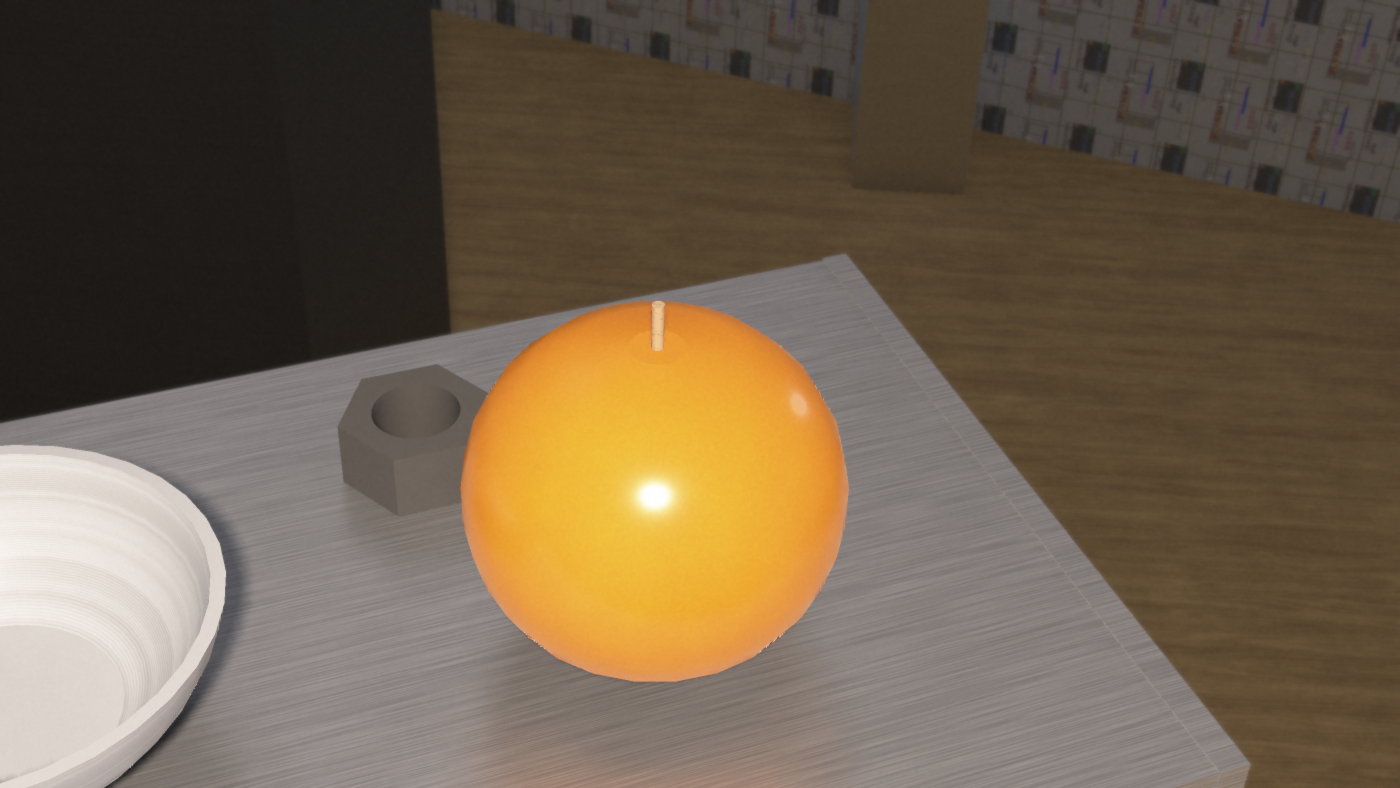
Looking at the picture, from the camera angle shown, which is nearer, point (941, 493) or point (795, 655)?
point (795, 655)

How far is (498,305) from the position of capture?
2901 mm

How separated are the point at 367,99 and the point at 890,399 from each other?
127.7cm

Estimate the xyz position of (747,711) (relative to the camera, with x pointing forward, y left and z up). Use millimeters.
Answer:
(401, -10, -66)

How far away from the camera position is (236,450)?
1.521 feet

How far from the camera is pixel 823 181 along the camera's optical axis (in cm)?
320.8

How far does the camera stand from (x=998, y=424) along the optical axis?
2.708 metres

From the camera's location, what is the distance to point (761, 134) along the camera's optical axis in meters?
3.324

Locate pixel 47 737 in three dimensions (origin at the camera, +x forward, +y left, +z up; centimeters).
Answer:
(38.5, 13.0, -6.9)

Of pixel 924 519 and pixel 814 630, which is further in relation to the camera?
pixel 924 519

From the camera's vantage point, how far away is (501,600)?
38.5 cm

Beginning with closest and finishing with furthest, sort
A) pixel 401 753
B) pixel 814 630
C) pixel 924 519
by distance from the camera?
1. pixel 401 753
2. pixel 814 630
3. pixel 924 519

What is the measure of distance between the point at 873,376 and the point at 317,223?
1104mm

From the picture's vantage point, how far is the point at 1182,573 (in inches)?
97.47

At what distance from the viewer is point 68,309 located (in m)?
1.527

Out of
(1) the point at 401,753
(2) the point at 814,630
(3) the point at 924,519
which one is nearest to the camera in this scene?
(1) the point at 401,753

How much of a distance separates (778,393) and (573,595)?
2.20 inches

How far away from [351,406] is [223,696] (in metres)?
0.080

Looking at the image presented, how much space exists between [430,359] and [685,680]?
129 millimetres

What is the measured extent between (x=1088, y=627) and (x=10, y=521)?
23.4 centimetres

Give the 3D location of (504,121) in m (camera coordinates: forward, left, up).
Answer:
(3.334, 0.338, 0.471)

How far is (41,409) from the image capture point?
1592mm
